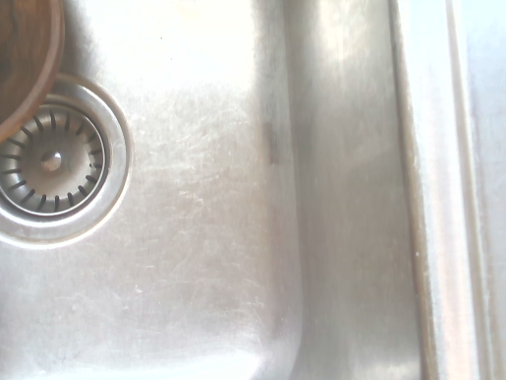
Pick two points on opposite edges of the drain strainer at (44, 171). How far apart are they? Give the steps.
Physical size ≈ 7.5 cm
Edge pixels: (11, 202), (95, 126)
Size in pixels = √((95 − 11)² + (202 − 126)²) = 113 px
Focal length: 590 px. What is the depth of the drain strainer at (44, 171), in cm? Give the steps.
Distance from the camera = focal length × physical size ÷ size in pixels = 590 × 7.5 ÷ 113 = 39.2 cm
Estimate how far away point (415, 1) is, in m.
0.21
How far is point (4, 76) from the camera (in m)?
0.39
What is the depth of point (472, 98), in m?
0.21
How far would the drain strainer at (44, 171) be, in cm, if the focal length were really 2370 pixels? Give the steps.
Distance from the camera = focal length × physical size ÷ size in pixels = 2370 × 7.5 ÷ 113 = 157.3 cm
